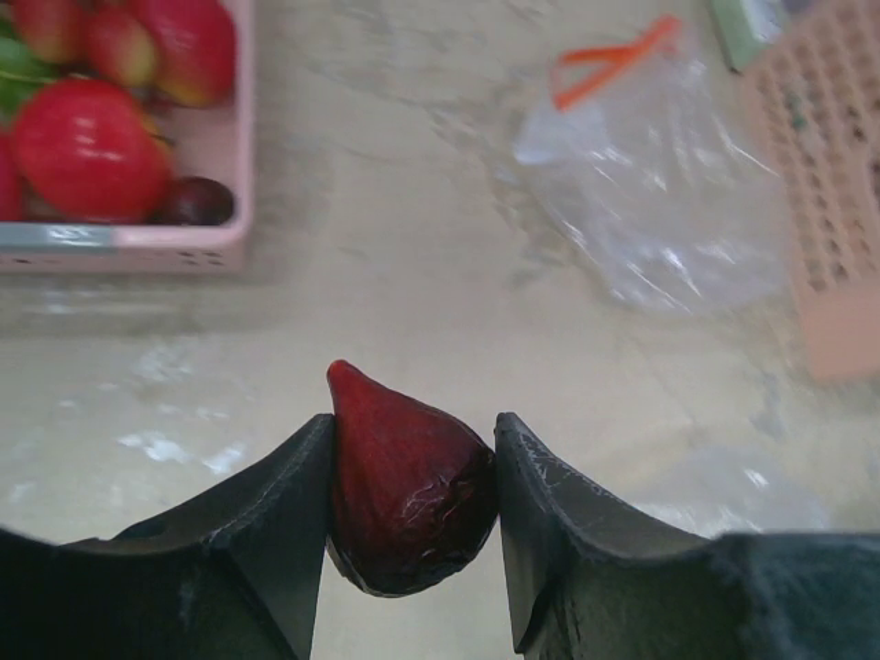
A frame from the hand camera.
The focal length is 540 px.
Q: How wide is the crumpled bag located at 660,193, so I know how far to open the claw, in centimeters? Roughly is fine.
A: 17cm.
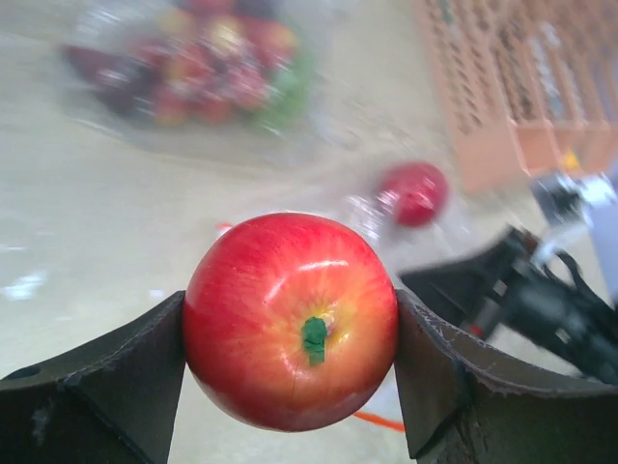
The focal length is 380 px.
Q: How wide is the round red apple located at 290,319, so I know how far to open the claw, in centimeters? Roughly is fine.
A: 7cm.
